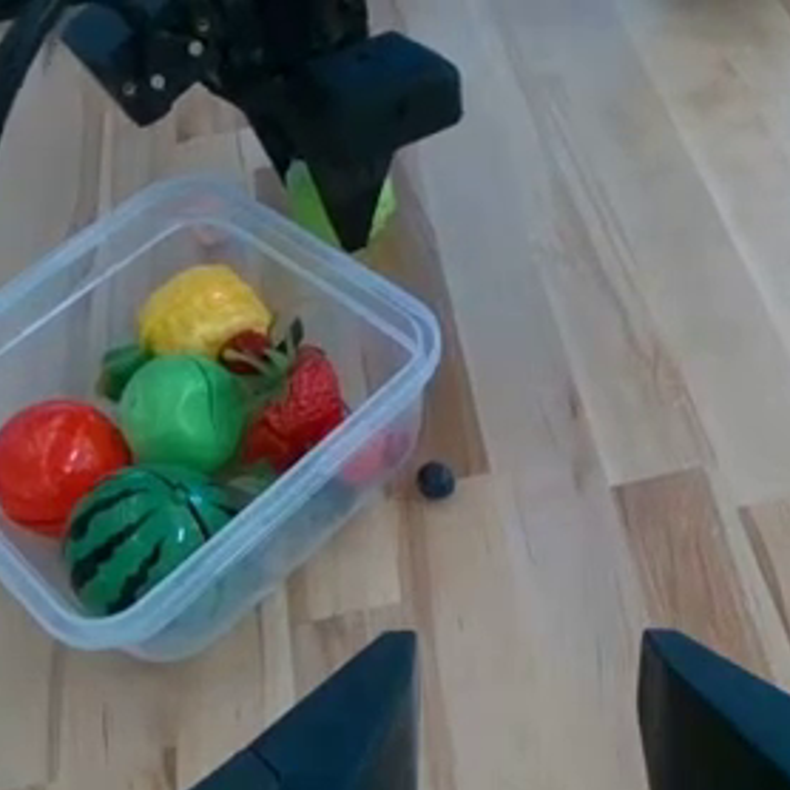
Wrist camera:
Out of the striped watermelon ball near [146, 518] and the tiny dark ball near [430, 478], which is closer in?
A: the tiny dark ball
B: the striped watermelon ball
B
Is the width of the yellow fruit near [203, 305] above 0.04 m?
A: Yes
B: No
A
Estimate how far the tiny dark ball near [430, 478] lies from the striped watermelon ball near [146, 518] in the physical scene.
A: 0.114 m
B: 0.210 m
A
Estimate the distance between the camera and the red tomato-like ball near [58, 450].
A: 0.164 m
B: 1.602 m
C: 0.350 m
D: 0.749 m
C
